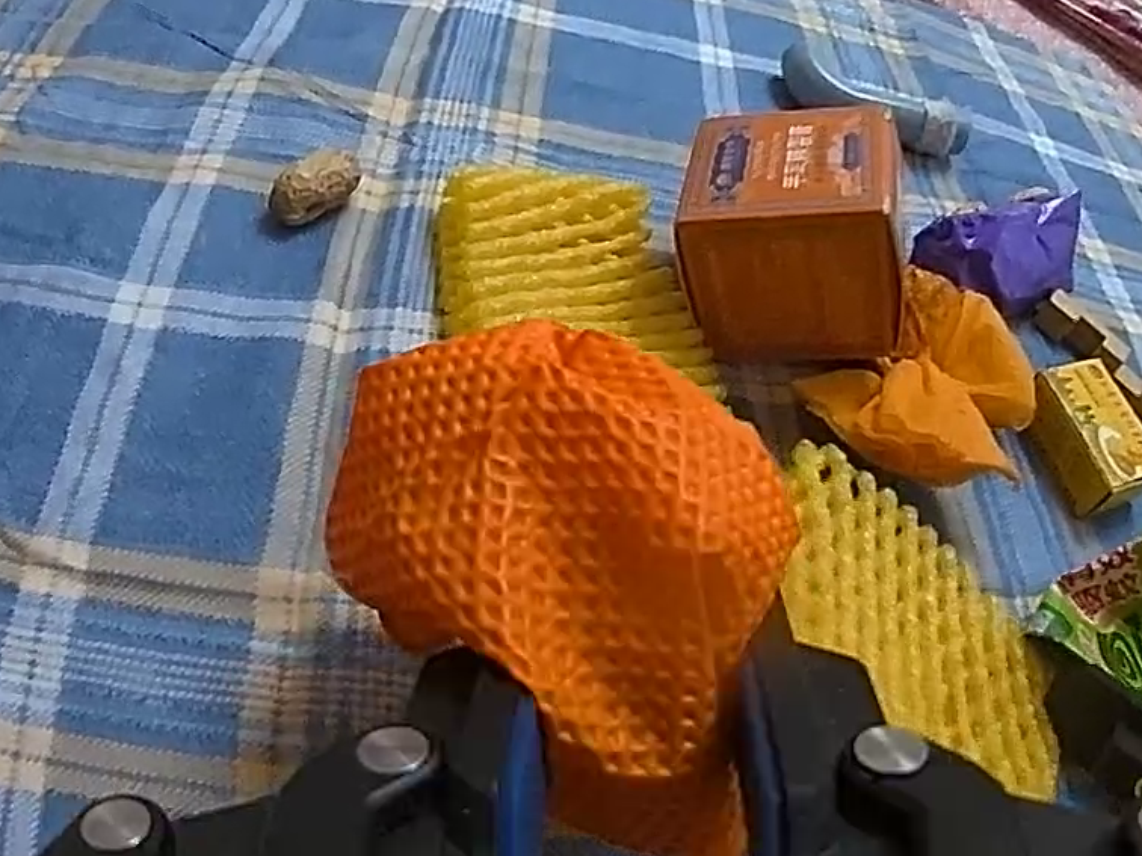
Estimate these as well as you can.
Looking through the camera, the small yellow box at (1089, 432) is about 22.9 centimeters away.
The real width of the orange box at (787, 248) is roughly 4.8 centimeters.
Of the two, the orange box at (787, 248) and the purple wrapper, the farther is the purple wrapper.
